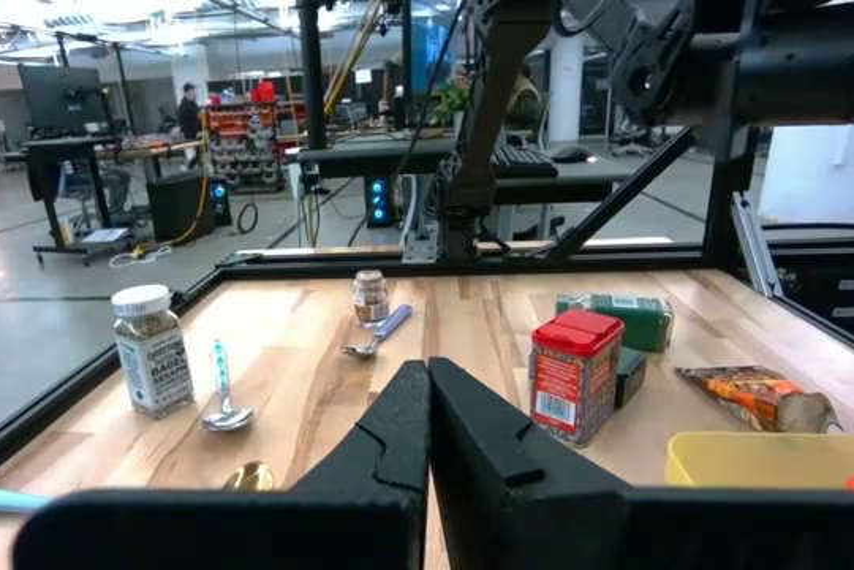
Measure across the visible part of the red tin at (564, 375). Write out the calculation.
Actual size ≈ 6.9 cm
Edge pixels: (528, 371), (616, 382)
Size in pixels = √((616 − 528)² + (382 − 371)²) = 89 px
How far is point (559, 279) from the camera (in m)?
0.712
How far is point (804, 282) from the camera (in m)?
0.696
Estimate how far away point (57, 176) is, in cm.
408.7
